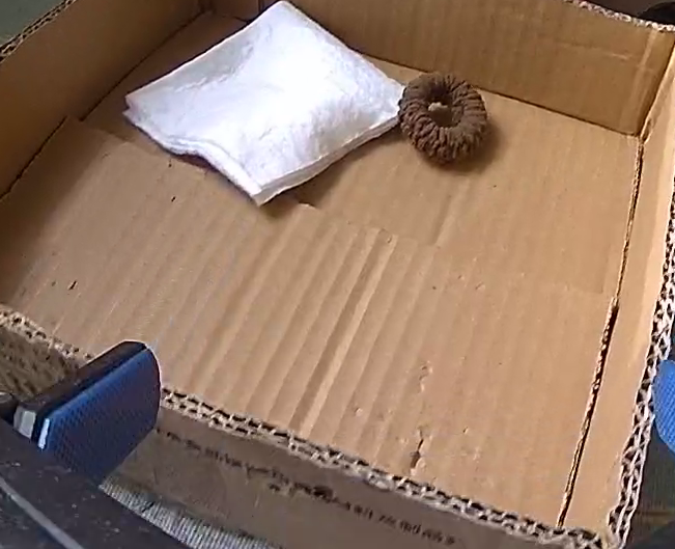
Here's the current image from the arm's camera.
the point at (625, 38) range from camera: 31.7 cm
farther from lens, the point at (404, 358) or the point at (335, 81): The point at (335, 81)
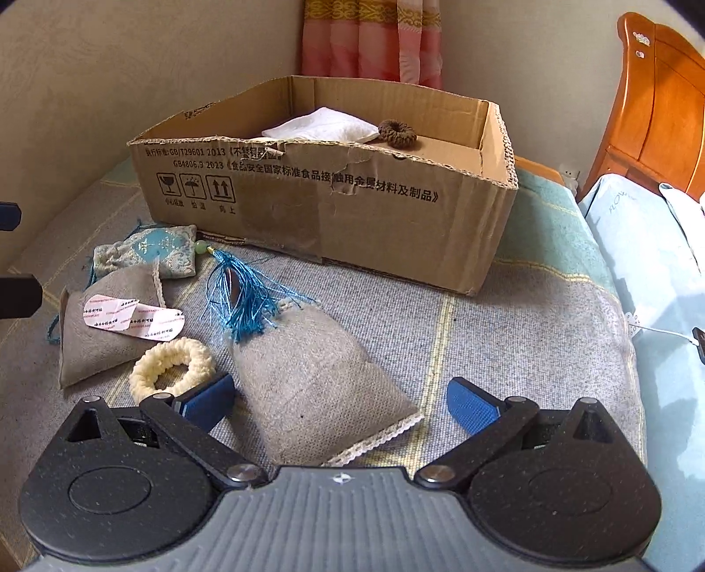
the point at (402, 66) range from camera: 61.5 cm
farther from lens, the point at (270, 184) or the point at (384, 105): The point at (384, 105)
